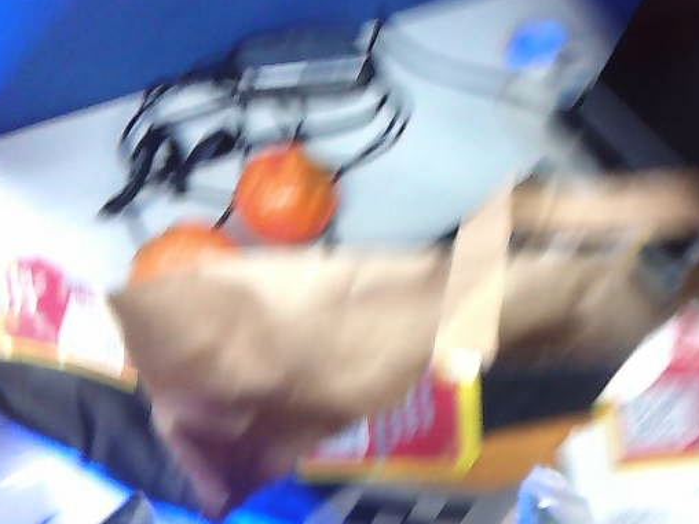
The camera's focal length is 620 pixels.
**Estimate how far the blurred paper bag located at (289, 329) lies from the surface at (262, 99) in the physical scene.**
0.362 m

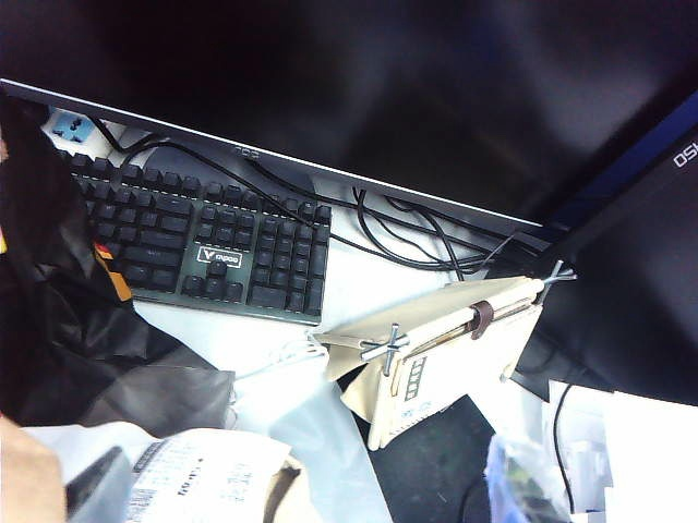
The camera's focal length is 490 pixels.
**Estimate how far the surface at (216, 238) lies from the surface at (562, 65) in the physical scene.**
0.347 m

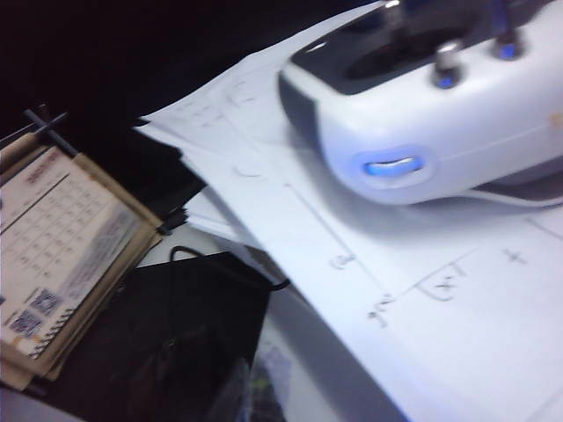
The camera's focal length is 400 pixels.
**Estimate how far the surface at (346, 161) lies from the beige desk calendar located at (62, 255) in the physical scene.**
0.314 m

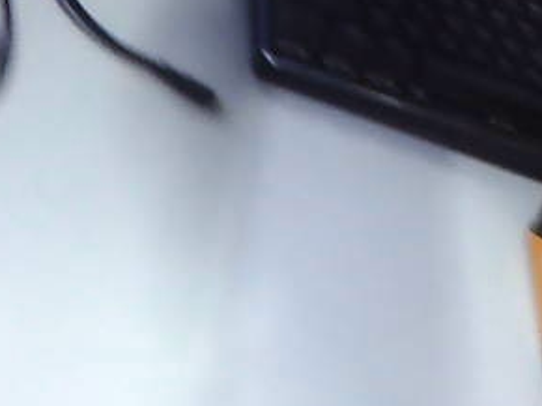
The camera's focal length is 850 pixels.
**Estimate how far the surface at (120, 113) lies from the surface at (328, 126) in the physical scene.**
0.104 m

